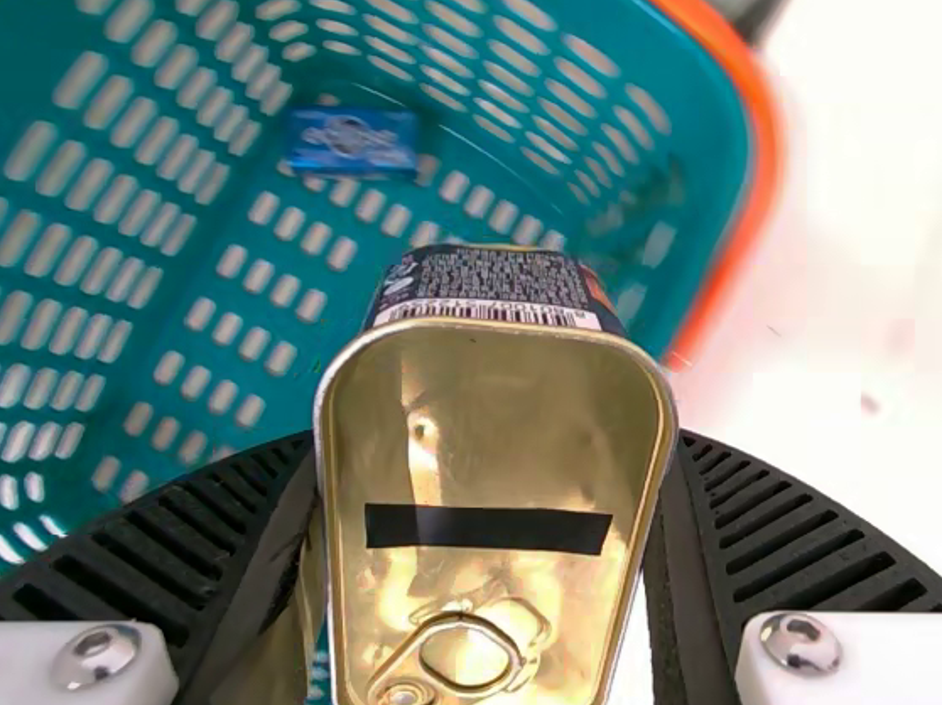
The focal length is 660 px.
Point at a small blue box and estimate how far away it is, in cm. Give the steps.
Pixel: (328, 139)
Edge pixels: (288, 139), (416, 142)
Apparent size = sqrt((416 - 288)^2 + (142 - 139)^2) = 128 px
True size ≈ 7.4 cm
Distance from the camera = focal length * true size / apparent size = 660 * 7.4 / 128 = 38.2 cm
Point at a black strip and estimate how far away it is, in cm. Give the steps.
Pixel: (395, 525)
Edge pixels: (366, 525), (606, 534)
Apparent size = sqrt((606 - 366)^2 + (534 - 525)^2) = 240 px
True size ≈ 4.1 cm
Distance from the camera = focal length * true size / apparent size = 660 * 4.1 / 240 = 11.3 cm
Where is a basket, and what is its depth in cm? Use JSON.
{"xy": [183, 280], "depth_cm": 38.4}
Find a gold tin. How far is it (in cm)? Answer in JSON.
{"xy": [466, 648], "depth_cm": 11.9}
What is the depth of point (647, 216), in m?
0.30
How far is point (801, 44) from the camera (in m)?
0.30
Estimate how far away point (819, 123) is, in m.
0.30
